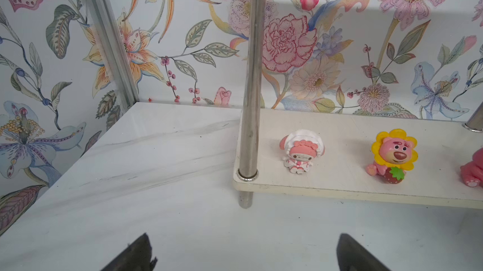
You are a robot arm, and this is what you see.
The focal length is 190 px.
Operator: If you push the yellow-flower-maned figurine at x=392, y=148 sideways from its right side, as seen from the camera, does it move toward the gripper or away from the gripper?
Robot: toward the gripper
Operator: If the picture were rotated 90 degrees to the left, would the whitish figurine at x=302, y=146 sit below or above the yellow-flower-maned figurine at x=392, y=148?
Robot: below
